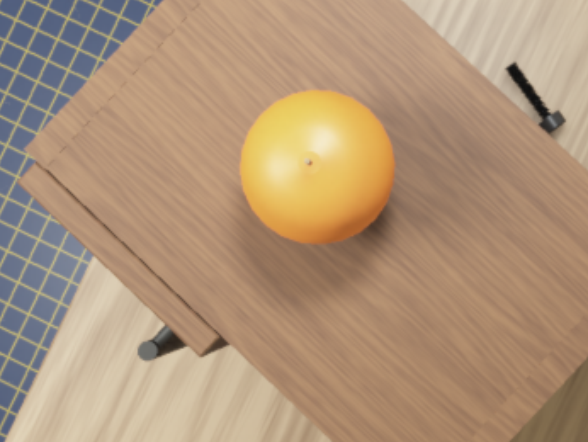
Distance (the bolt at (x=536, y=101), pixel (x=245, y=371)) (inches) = 11
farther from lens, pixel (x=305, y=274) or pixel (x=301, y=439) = pixel (x=301, y=439)
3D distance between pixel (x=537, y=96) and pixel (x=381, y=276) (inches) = 12
